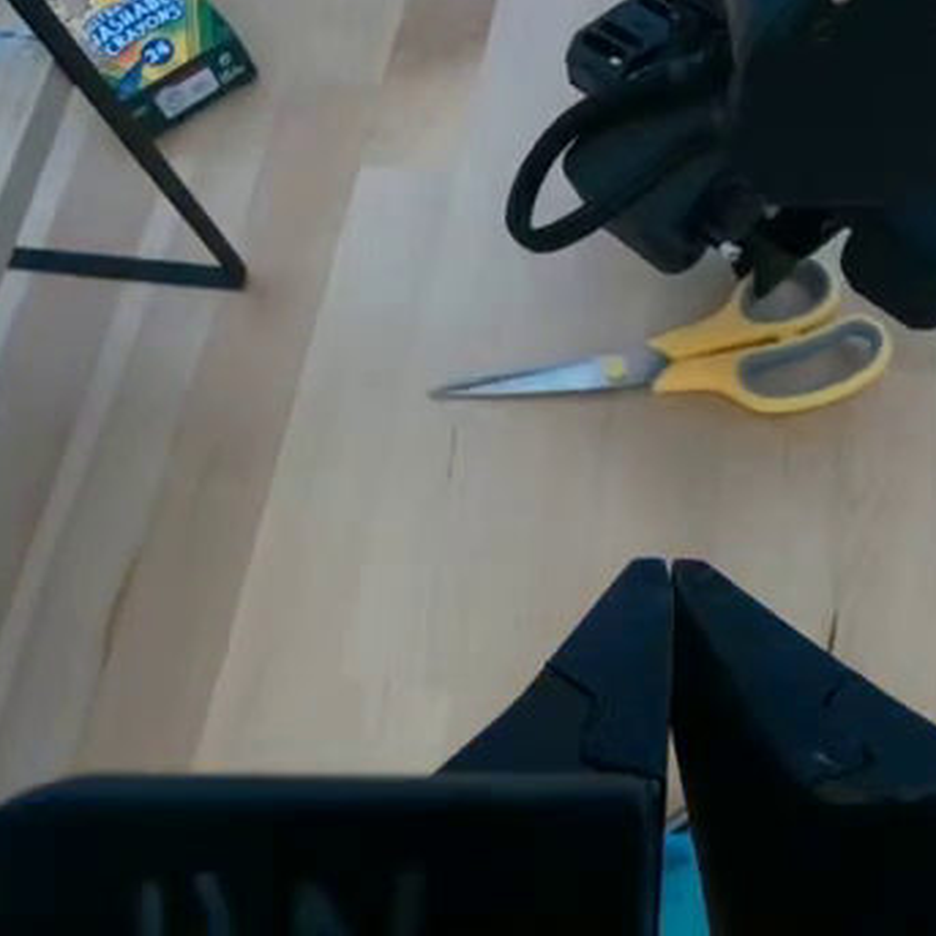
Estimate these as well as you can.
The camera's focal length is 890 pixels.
if the hand moves 50 cm straight ahead, does it still fall short of the yellow-green crayon box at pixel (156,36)
(yes/no) -> no
Up or down, going by the wrist camera, to point the end effector at the yellow-green crayon box? -> Up, in the camera frame.
Should the TCP slide left or right to align with the yellow-green crayon box? -> Left, I think.
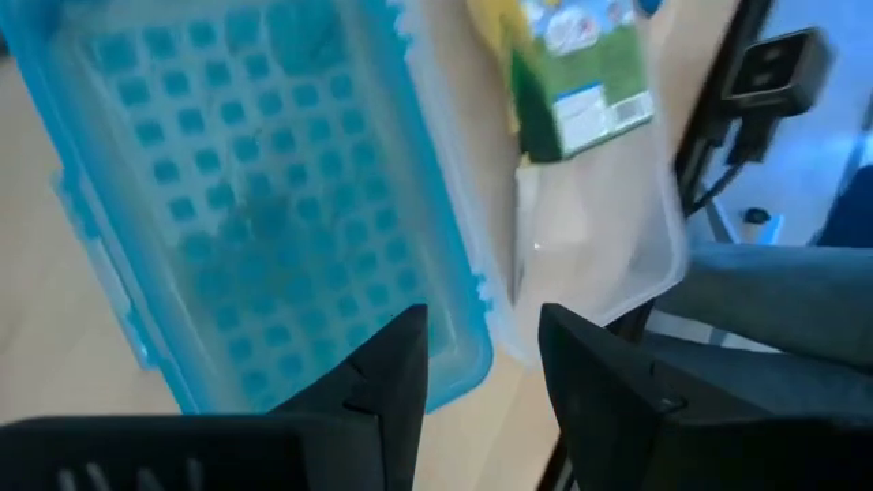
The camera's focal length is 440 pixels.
if the hand moves 20 cm straight ahead, does it still fall short of the blue lid at pixel (255,195)
(yes/no) -> no
Should the TCP slide left or right to align with the blue lid at pixel (255,195)? -> Left, I think.
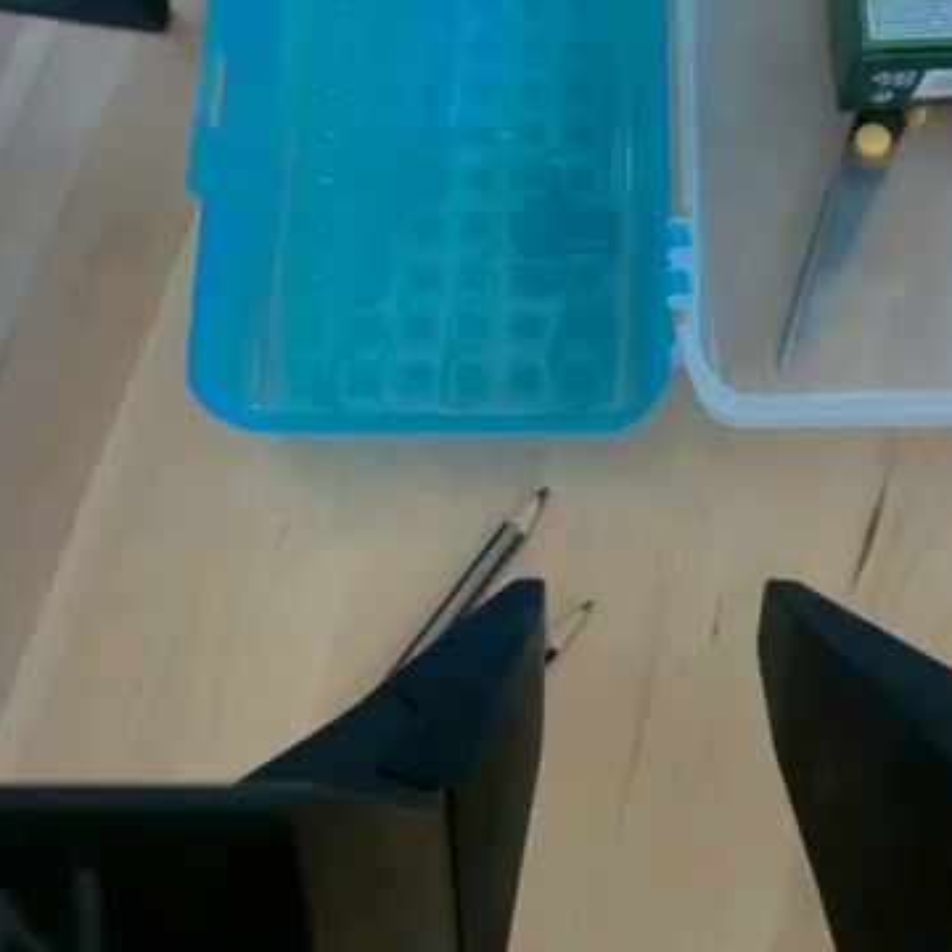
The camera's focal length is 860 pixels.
if the hand moves 30 cm straight ahead, does it still fall short of the pencil at pixel (509,538)
(yes/no) -> no
Should the TCP slide left or right to align with the pencil at pixel (509,538)? -> Left, I think.
